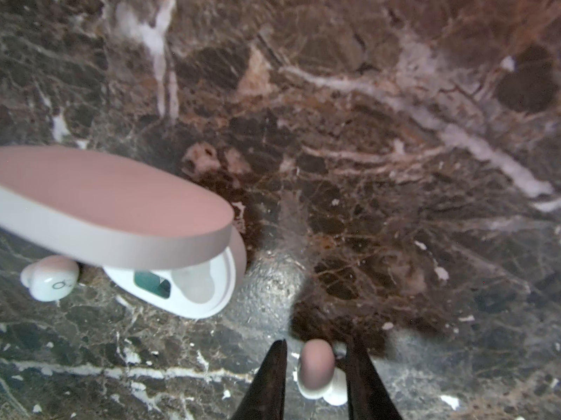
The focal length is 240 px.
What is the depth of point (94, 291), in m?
0.12
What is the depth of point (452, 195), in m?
0.08
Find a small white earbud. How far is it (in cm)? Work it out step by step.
Pixel: (49, 277)
Edges: (43, 259), (60, 298)
Size in pixels = sqrt((60 - 43)^2 + (298 - 259)^2) = 43 px
True size: about 1.9 cm
Distance = focal length * true size / size in pixels = 240 * 1.9 / 43 = 10.6 cm
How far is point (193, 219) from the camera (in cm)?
5.7
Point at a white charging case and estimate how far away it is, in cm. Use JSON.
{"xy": [96, 206], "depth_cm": 4.8}
